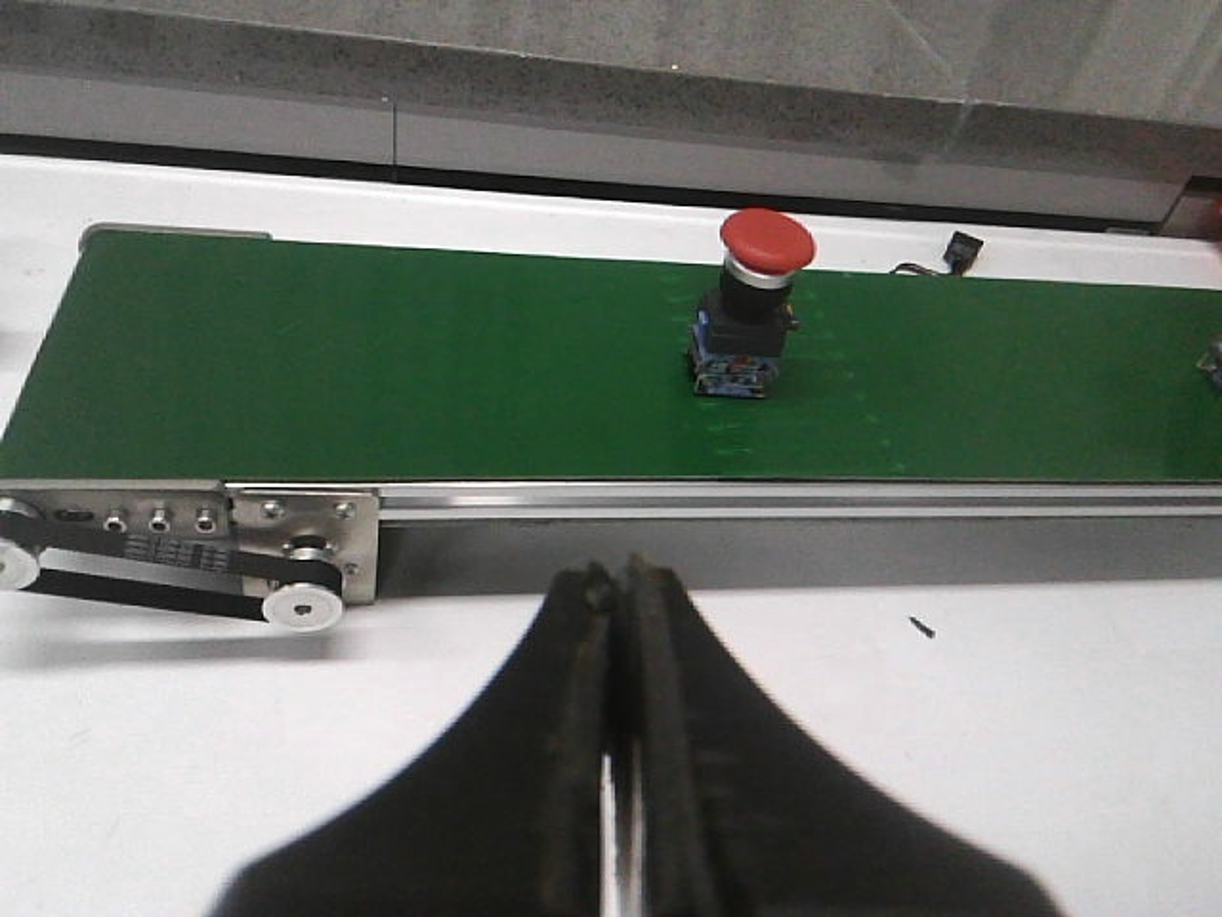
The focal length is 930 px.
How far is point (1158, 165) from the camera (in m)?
0.684
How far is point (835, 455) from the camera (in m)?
0.389
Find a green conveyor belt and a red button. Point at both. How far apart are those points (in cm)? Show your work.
Green conveyor belt: at (201, 358), depth ≈ 37.0 cm
Red button: at (770, 243), depth ≈ 36.0 cm
Gap in the image plane ≈ 22.7 cm
Depth gap = 37.0 − 36.0 = 1.0 cm
Straight-line distance = √(gap in the image plane² + depth gap²) = √(22.7² + 1.0²) = 22.7 cm
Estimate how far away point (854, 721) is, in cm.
38.1
